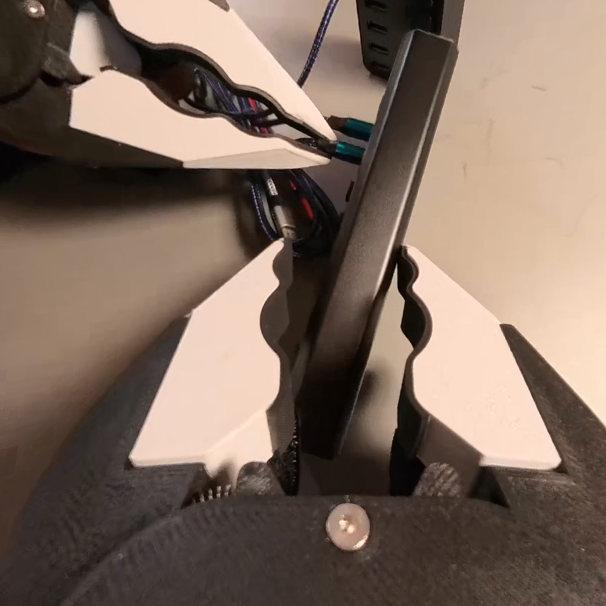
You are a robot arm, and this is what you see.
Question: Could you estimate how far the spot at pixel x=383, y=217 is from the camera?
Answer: Approx. 127 mm

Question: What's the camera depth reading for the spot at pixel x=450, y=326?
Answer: Approx. 90 mm

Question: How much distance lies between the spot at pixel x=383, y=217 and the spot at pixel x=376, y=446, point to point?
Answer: Approx. 101 mm

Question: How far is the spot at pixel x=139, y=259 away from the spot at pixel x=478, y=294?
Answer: Approx. 187 mm

